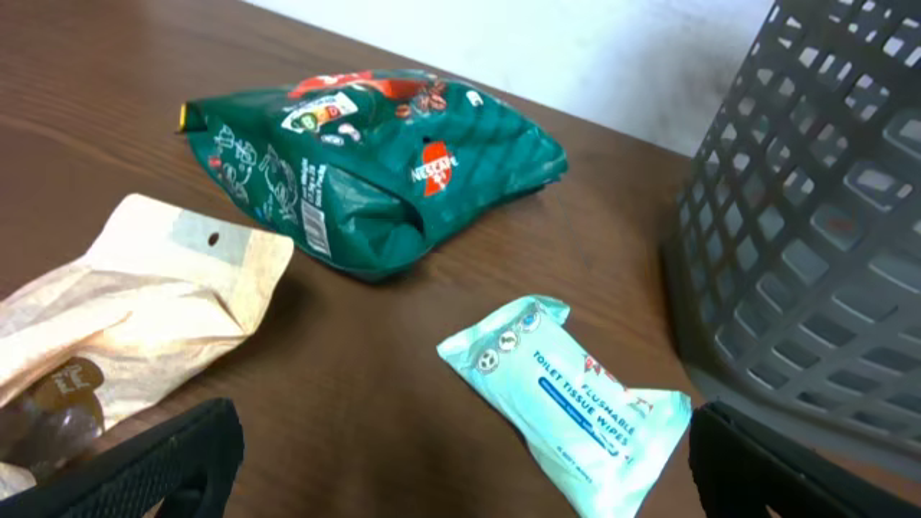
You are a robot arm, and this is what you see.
Prompt: Sweeping upward from the bottom border of the picture, would the light blue wipes packet @ [602, 429] be reached after the beige pouch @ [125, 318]? Format: JSON
Response: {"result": "no"}

Prompt: If the light blue wipes packet @ [602, 429] tows the beige pouch behind it, which way is the pair heading in the image, right or left? Format: JSON
Response: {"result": "right"}

Prompt: If the image were flipped left-to-right, on which side of the light blue wipes packet @ [602, 429] would the beige pouch be, right or left? Format: JSON
Response: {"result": "right"}

Prompt: With scissors working up from the picture's bottom, which of the light blue wipes packet @ [602, 429] or the beige pouch do they reach first? Format: JSON
Response: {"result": "the light blue wipes packet"}

